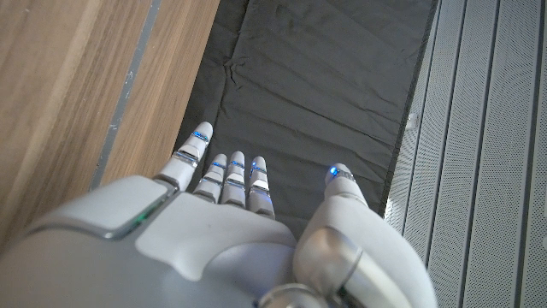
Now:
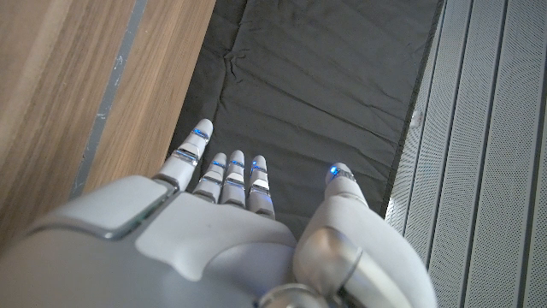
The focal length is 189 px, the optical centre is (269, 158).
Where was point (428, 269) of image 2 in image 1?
[428, 268]
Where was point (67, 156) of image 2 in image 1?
[83, 165]
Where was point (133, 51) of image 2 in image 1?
[142, 66]
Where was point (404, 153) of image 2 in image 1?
[402, 154]
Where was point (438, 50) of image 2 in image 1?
[432, 53]
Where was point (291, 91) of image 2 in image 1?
[289, 96]
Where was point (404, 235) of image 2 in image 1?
[403, 235]
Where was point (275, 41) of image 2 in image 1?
[273, 49]
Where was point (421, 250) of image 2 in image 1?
[419, 249]
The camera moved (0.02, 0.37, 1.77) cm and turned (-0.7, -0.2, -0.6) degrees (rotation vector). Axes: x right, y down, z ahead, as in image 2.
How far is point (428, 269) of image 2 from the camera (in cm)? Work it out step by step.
Match in image 1: (428, 268)
Lens distortion: small, but non-square pixels can throw off triangulation
Depth by eye: about 119.0 cm
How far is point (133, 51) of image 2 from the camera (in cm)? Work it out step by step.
Match in image 1: (142, 66)
Lens distortion: small, but non-square pixels can throw off triangulation
Depth by eye: about 23.5 cm
